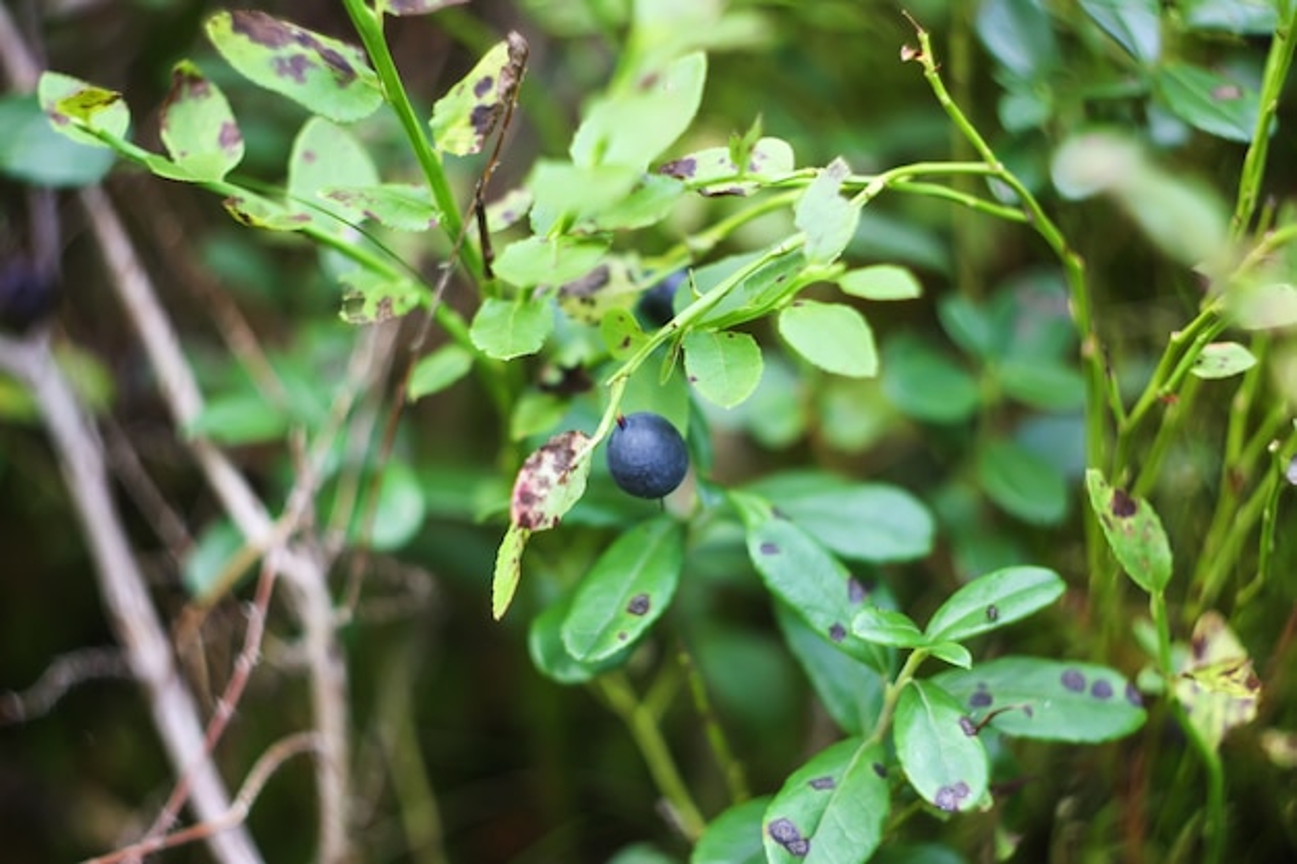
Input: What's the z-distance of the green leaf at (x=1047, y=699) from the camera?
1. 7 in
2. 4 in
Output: 1
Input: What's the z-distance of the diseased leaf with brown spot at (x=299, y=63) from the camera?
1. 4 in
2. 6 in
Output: 2
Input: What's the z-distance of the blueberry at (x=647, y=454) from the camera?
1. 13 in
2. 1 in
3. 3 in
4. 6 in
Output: 4
